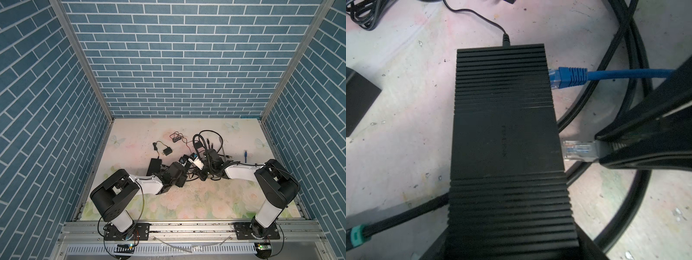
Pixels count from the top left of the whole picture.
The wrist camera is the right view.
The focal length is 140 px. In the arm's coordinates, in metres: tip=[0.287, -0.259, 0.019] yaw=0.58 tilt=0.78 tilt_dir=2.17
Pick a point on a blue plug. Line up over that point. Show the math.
Blue plug: pixel (568, 77)
Going straight down, the gripper lands at: (510, 227)
Error right in the image ≈ 0.040 m
Error up in the image ≈ 0.090 m
Image right, in the arm's axes = (cos(yaw), sin(yaw)) = (cos(0.58), sin(0.58)) = (0.836, 0.548)
Image up, in the arm's axes = (-sin(yaw), cos(yaw)) = (-0.548, 0.836)
Move = error right × image right + error up × image up = 0.040 × (0.836, 0.548) + 0.090 × (-0.548, 0.836) = (-0.016, 0.097) m
Goal = tip + move = (0.287, -0.259) + (-0.016, 0.097) = (0.271, -0.162) m
Distance to move = √((-0.016)² + 0.097²) = 0.098 m
Lined up before moving (within 0.02 m)? 0.098 ≥ 0.02, so no
